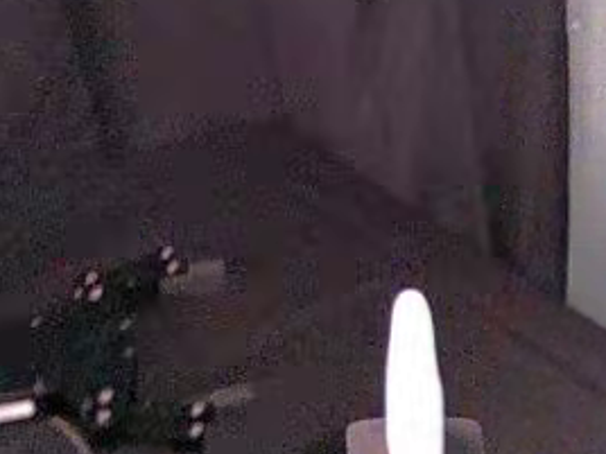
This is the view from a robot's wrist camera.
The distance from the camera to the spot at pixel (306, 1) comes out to 88 cm.
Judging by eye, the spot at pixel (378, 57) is 92 cm from the camera.
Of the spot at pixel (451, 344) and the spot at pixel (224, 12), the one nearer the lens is the spot at pixel (451, 344).
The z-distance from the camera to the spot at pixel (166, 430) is 43 cm.
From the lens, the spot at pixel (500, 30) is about 89 cm away.
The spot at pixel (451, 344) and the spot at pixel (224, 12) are 43 cm apart.
